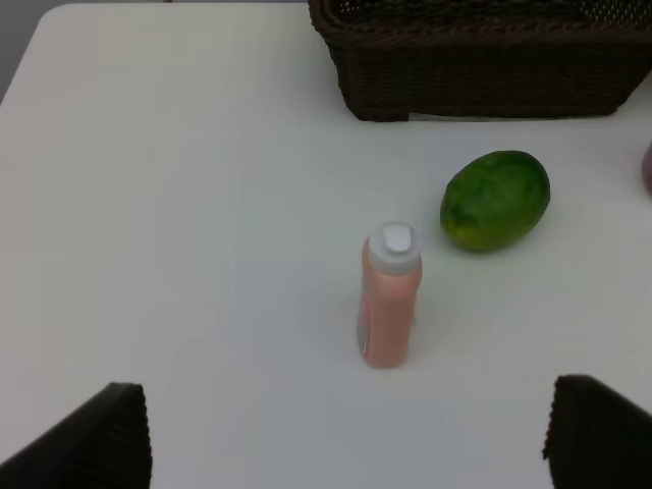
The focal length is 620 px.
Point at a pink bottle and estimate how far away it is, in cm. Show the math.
Position in the image: (389, 295)
Edges: (361, 293), (416, 297)
Apparent size = √((416 − 361)² + (297 − 293)²) = 55 px
True size ≈ 3.2 cm
Distance from the camera = focal length × true size ÷ apparent size = 620 × 3.2 ÷ 55 = 36.1 cm
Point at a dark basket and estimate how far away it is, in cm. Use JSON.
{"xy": [480, 56], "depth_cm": 47.3}
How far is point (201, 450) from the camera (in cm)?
36.5
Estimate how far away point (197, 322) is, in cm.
41.9
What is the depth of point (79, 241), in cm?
46.2
